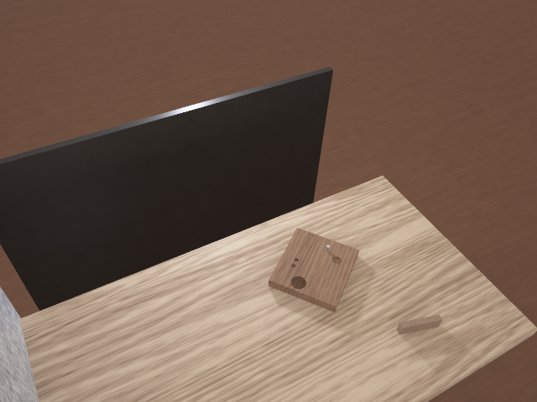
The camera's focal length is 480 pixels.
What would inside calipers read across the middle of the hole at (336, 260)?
2.1 cm
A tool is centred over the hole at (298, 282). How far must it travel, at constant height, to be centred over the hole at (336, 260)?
11.7 cm
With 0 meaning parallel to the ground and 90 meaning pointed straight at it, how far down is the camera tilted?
47 deg
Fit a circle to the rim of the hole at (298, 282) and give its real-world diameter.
3.6 cm
